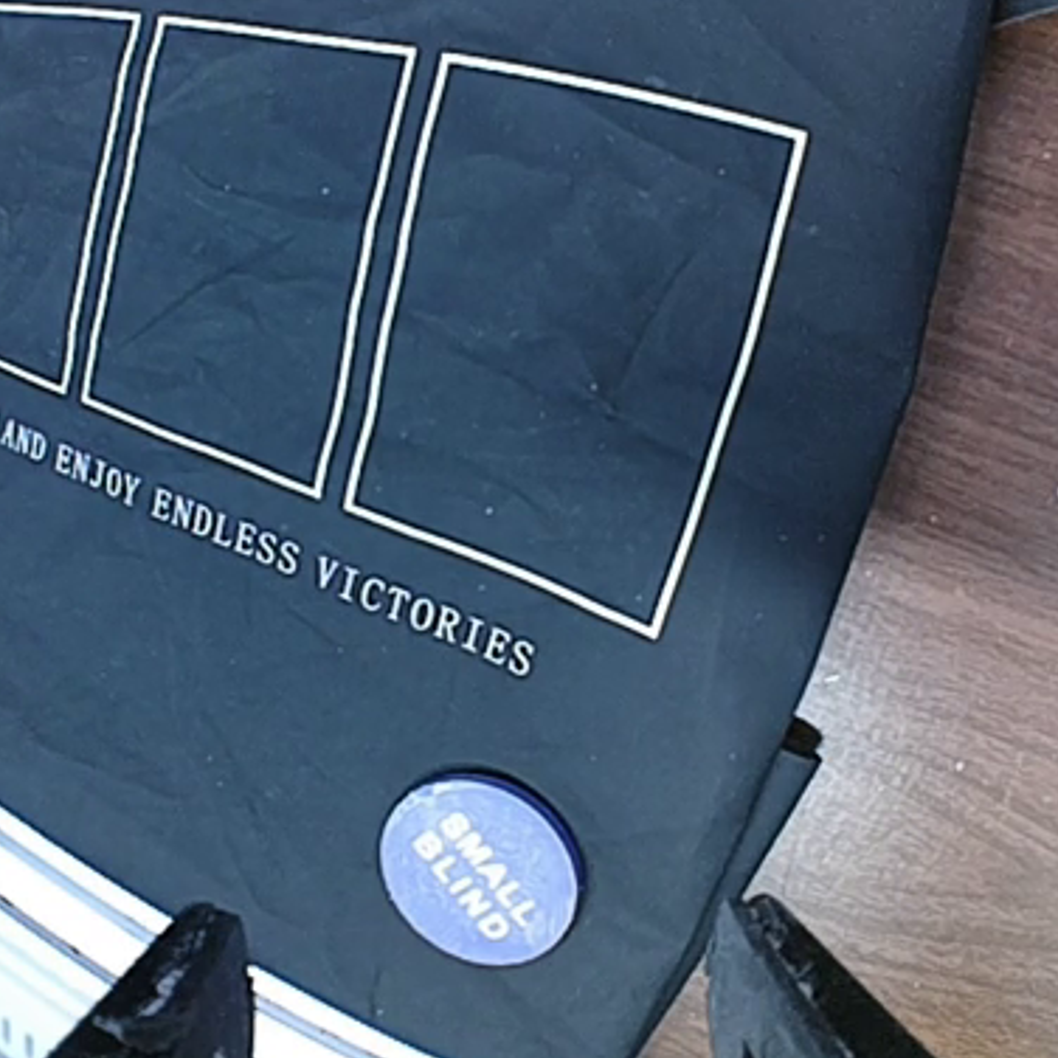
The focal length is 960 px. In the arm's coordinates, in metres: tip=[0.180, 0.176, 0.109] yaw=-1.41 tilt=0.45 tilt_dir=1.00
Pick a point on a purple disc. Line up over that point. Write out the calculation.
Purple disc: at (479, 856)
Spot straight below the gripper: (636, 672)
Offset right in the image: about -0.033 m
Offset up in the image: about -0.047 m
Image right, in the arm's axes = (cos(yaw), sin(yaw)) = (cos(-1.41), sin(-1.41)) = (0.160, -0.987)
Image up, in the arm's axes = (-sin(yaw), cos(yaw)) = (0.987, 0.160)
Move = offset right * image right + offset up * image up = -0.033 * (0.160, -0.987) + (-0.047) * (0.987, 0.160) = (-0.052, 0.025) m
Goal = tip + move = (0.180, 0.176) + (-0.052, 0.025) = (0.128, 0.201) m
Distance to move = sqrt((-0.052)^2 + 0.025^2) = 0.058 m
Lined up before the move (within 0.02 m)? 0.058 >= 0.02, so no
